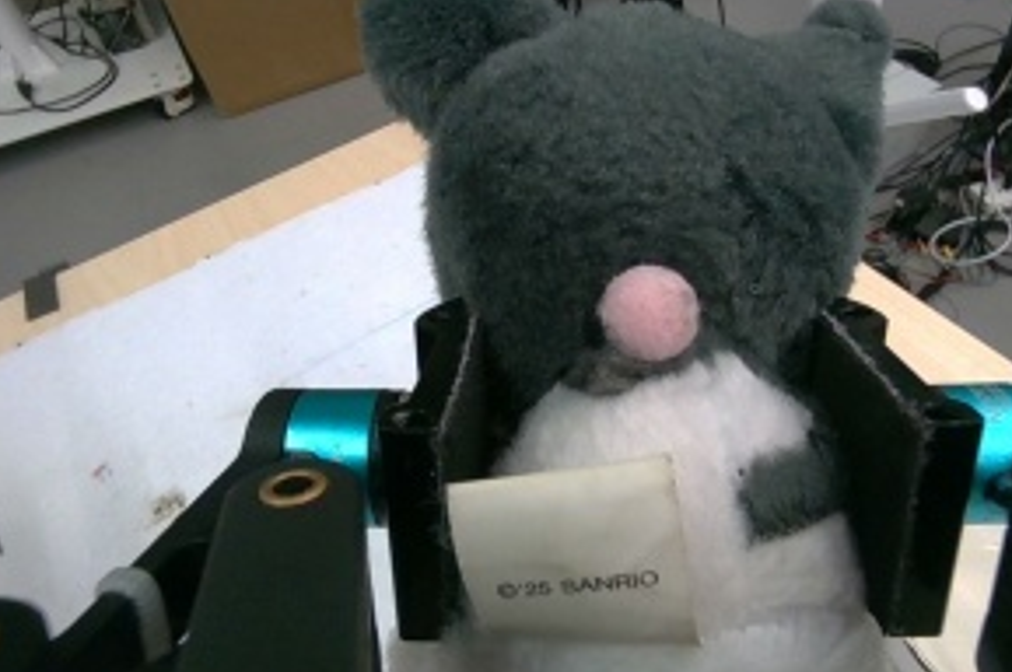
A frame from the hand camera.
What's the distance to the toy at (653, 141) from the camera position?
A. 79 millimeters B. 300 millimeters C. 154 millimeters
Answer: A.
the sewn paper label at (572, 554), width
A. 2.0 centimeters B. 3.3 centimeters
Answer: A.
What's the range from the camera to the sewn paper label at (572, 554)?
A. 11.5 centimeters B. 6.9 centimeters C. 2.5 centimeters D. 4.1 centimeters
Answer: B.
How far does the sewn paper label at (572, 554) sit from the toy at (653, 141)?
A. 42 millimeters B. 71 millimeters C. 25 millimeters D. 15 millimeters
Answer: A.
